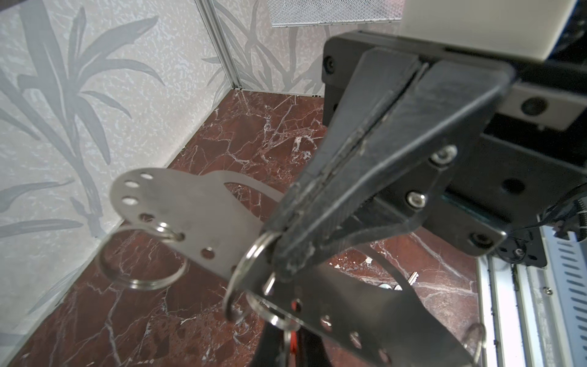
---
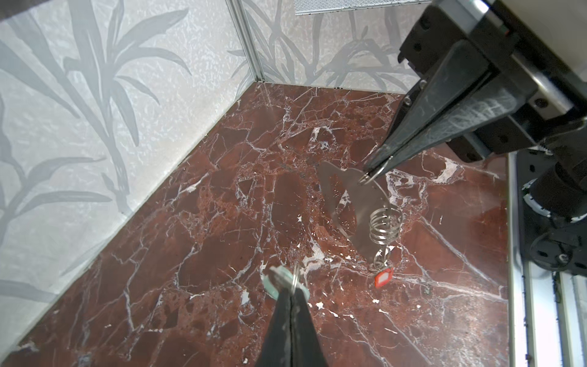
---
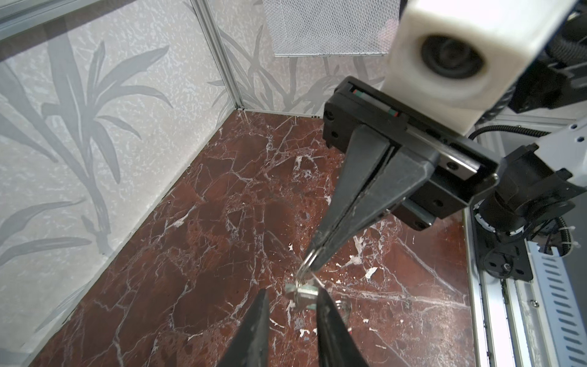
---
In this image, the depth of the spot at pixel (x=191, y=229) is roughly 496 millimeters.
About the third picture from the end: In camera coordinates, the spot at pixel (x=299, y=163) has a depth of 499 millimeters.
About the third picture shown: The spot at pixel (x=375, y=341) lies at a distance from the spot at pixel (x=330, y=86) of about 626 millimeters.
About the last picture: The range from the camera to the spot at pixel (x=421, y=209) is 146 millimeters.
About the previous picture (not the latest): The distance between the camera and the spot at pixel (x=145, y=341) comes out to 338 millimeters.
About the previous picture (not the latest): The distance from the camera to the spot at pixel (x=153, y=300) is 374 millimeters.
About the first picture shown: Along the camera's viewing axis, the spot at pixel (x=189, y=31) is 598 millimeters out.
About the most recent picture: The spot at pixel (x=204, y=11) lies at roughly 605 millimeters from the camera.
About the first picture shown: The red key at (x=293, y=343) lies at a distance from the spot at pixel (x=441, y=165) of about 76 millimeters.
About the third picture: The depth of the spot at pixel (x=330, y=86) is 666 millimeters.
